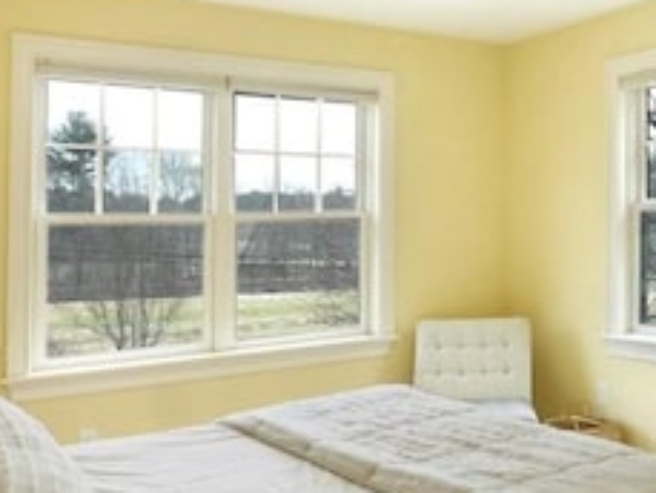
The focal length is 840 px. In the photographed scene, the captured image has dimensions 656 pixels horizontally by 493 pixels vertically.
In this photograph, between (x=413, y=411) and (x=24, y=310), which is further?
(x=24, y=310)

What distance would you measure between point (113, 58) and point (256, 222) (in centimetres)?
104

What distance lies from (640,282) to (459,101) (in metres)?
1.57

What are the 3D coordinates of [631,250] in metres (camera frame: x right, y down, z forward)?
(1.65, 0.02, 4.35)

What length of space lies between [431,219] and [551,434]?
287 cm

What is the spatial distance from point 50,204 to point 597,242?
108 inches

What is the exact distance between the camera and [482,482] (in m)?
1.85

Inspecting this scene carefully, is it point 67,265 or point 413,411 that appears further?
point 67,265

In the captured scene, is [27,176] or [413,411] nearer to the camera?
[413,411]

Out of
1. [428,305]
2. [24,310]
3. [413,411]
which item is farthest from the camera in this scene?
[428,305]

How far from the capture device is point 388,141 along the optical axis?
16.0ft

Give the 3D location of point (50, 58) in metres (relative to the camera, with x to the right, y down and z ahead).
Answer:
(-1.20, -0.85, 4.21)

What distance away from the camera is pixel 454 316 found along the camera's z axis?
5067 mm

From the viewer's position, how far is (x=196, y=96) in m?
4.55

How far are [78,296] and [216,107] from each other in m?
1.14

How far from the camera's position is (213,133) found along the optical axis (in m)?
4.55

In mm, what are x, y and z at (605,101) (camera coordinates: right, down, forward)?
(1521, -795, 4398)

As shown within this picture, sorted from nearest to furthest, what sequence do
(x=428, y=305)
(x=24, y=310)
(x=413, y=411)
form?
(x=413, y=411) < (x=24, y=310) < (x=428, y=305)

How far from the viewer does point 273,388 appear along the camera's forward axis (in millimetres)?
4586

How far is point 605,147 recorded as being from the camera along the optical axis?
173 inches

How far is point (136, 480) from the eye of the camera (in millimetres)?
2275

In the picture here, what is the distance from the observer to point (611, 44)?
436cm

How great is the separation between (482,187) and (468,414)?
2.82m
